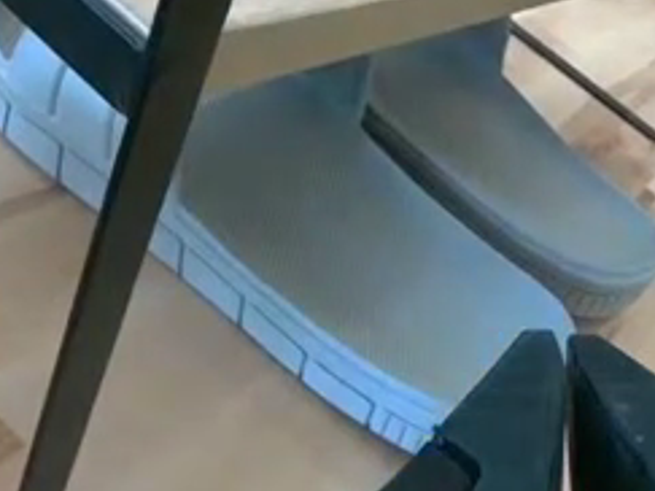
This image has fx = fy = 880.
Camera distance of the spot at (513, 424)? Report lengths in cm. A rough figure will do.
8 centimetres

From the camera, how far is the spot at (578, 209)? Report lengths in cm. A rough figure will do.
34 centimetres

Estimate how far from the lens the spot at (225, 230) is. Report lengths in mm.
276 millimetres

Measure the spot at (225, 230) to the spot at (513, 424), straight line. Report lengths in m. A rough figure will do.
0.21 metres

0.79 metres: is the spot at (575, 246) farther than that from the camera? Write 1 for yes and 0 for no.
0

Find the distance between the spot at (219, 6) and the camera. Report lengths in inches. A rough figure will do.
4 inches

